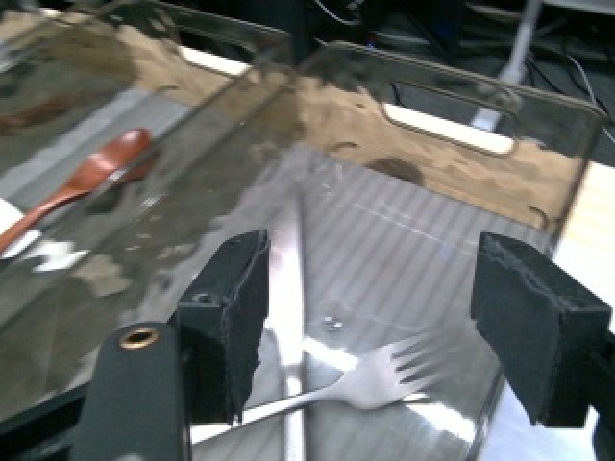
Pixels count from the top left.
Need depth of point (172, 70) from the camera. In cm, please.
34.9
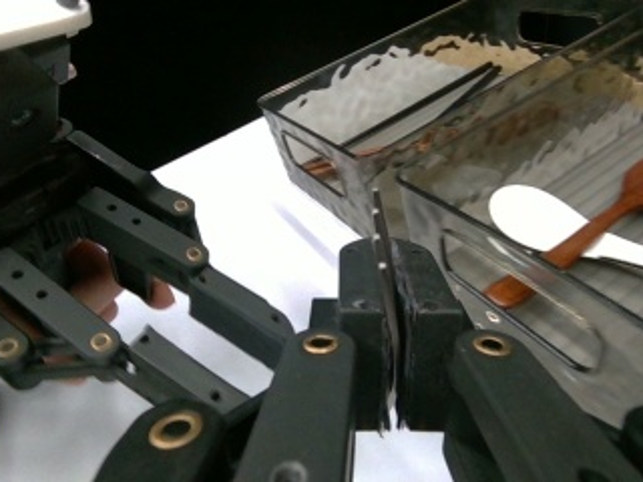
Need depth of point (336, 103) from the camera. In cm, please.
39.1
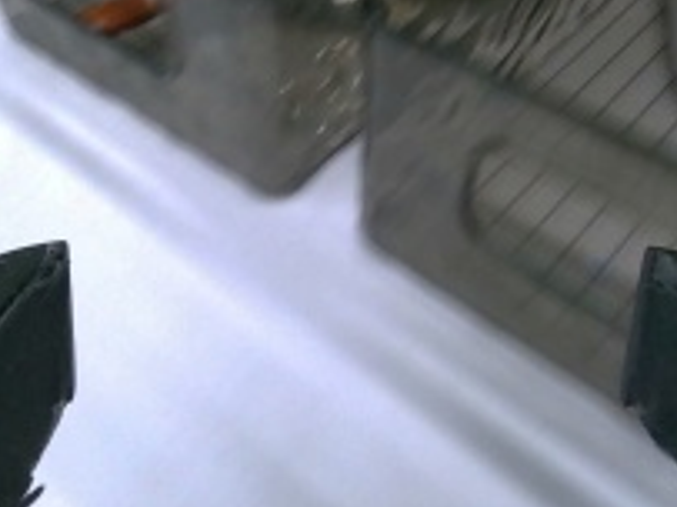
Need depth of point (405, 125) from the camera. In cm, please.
16.2
